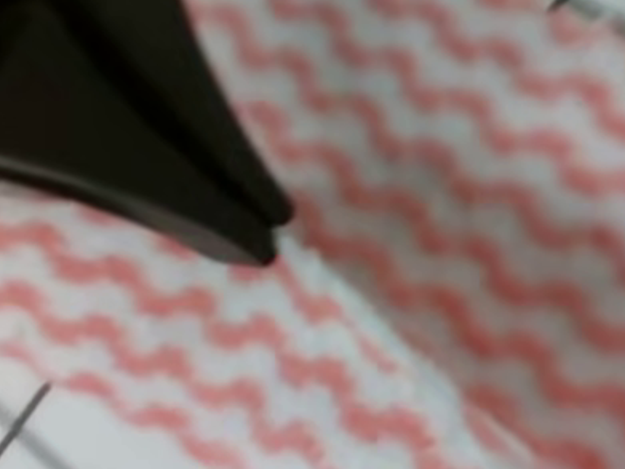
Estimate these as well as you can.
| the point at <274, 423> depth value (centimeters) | 20.1 |
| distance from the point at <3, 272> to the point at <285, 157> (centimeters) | 7.1 |
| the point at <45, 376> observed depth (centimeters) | 23.5 |
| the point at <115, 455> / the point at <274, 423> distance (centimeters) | 4.9 |
